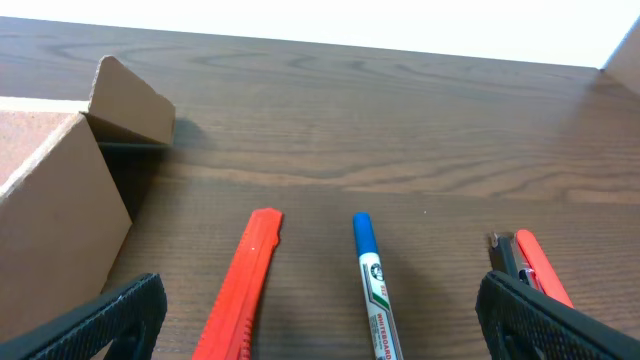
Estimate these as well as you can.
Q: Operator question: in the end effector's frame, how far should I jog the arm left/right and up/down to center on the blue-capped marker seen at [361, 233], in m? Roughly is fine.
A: In gripper coordinates, pointing the fingers straight at the blue-capped marker seen at [361, 233] calls for a shift of 0.03m to the right and 0.07m down.
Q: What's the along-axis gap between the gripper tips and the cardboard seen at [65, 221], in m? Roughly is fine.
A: The fingertips would come level with the cardboard seen at [65, 221] after a forward move of 0.07m.
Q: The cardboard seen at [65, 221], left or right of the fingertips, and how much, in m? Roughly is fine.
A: In the left-right direction, the cardboard seen at [65, 221] is displaced from the claw by 0.13m to the left.
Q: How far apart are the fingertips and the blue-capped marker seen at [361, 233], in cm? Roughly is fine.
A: Measured from the fingertips, the blue-capped marker seen at [361, 233] is 15cm away.
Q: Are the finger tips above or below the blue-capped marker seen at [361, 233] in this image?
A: The finger tips appear below the blue-capped marker seen at [361, 233] in the image.
